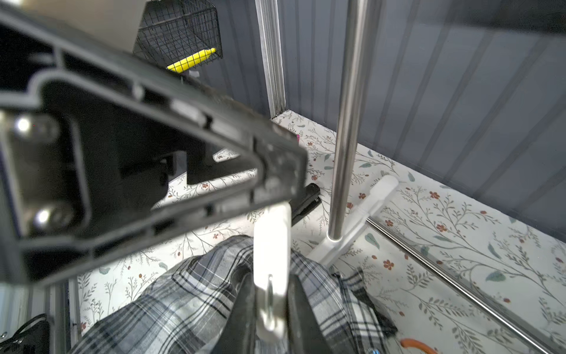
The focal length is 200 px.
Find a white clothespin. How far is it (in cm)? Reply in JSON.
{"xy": [274, 314], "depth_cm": 7.6}
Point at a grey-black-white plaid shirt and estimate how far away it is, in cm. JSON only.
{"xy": [175, 319], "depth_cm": 21.0}
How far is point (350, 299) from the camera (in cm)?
19.2
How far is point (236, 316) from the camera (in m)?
0.064
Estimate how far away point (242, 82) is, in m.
0.641
